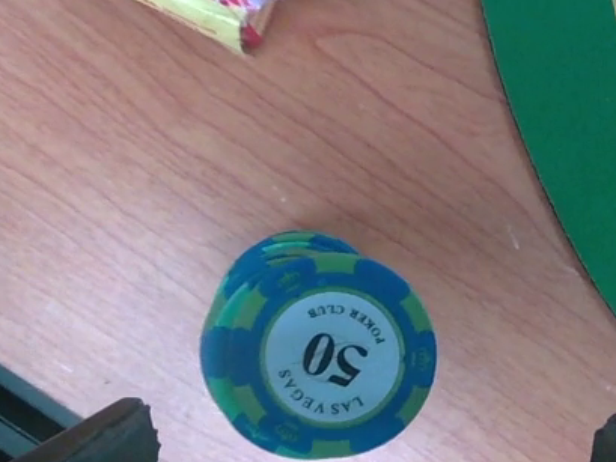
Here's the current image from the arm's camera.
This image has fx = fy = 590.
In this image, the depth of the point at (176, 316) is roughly 17.0 cm.
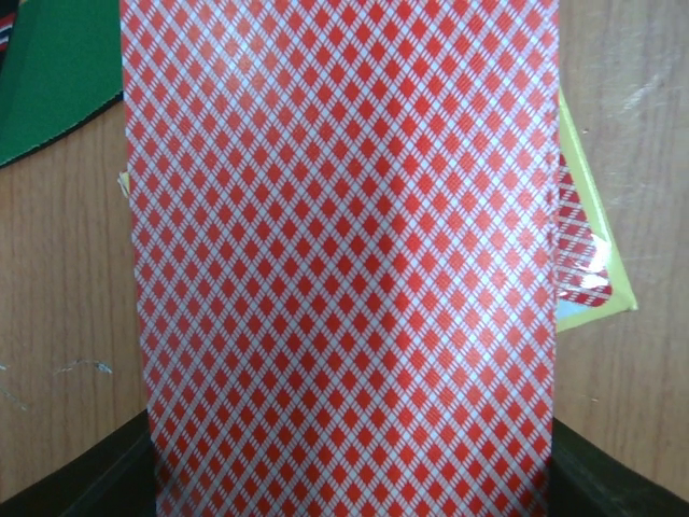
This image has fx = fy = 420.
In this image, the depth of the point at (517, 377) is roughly 6.1 cm.
